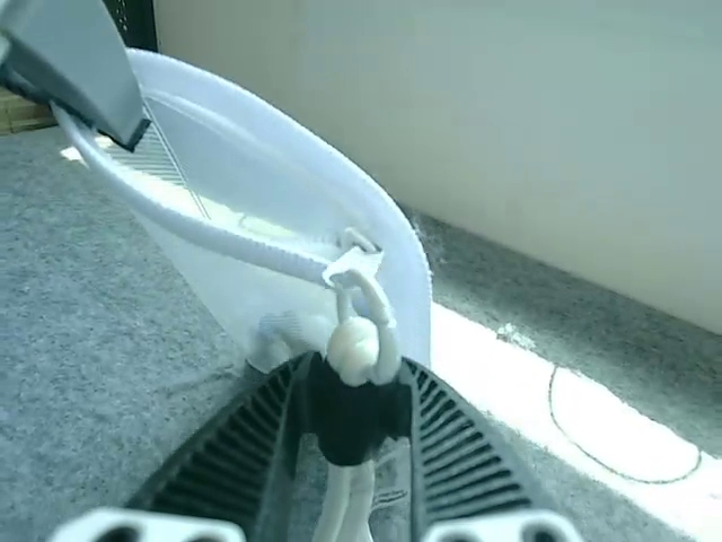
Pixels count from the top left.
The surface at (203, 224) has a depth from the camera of 121 mm.
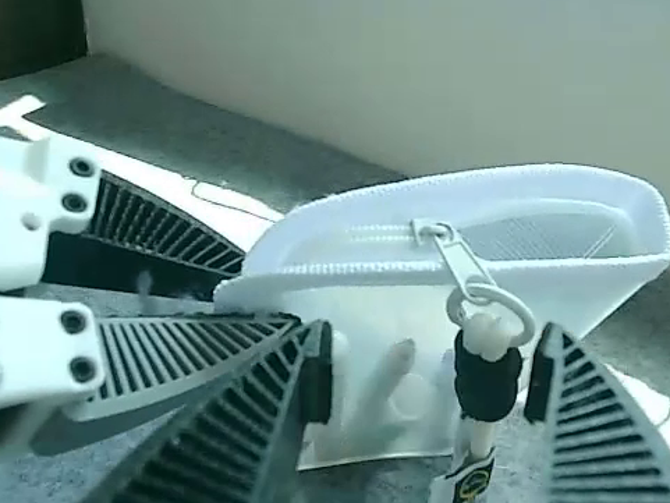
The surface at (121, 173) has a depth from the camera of 549 mm.
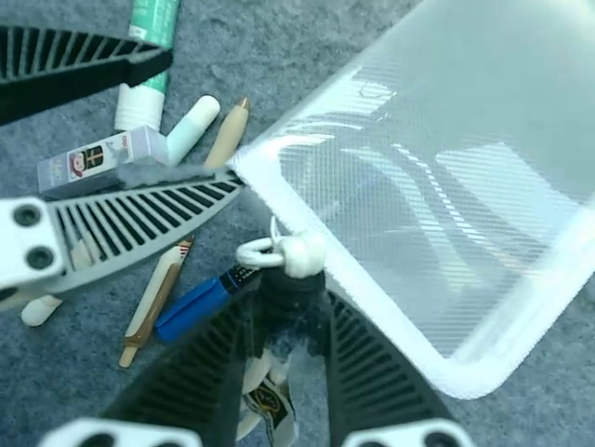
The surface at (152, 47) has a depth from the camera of 133 mm.
